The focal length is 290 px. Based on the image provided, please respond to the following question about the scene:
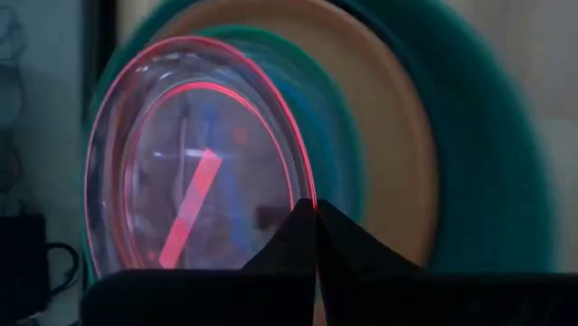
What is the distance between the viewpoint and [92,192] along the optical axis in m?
0.164

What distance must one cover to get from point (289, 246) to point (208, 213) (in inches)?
2.96

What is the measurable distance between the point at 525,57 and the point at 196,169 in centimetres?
14.2

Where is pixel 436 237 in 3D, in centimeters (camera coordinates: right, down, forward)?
(6.2, 3.1, 12.2)

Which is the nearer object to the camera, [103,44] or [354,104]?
[354,104]

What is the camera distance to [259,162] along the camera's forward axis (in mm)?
129

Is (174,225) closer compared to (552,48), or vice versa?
(552,48)

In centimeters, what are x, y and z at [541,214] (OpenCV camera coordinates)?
(9.4, 1.9, 10.7)

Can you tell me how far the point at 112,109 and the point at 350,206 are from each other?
0.136 meters

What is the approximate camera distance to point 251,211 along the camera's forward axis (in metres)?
0.128

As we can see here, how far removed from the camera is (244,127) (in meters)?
0.132

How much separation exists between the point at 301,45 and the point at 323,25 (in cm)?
1.4

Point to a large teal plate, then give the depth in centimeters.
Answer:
(488,136), 11.3 centimeters

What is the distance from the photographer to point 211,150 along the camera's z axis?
0.445ft

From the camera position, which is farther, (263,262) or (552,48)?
(552,48)

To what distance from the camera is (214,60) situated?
13.7cm

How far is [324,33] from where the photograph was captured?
0.140 meters

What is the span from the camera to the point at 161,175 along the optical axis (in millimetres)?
146
